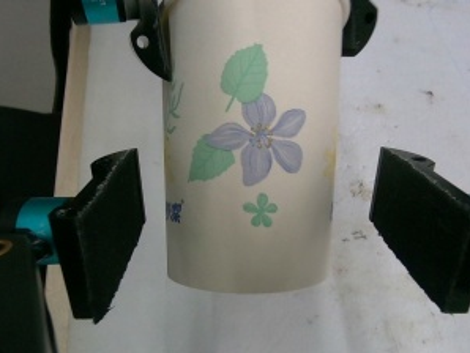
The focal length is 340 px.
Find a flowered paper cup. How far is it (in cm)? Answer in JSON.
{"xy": [251, 90], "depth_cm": 8.1}
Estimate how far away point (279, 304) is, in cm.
18.1
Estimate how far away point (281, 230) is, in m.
0.085
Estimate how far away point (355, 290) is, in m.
0.190
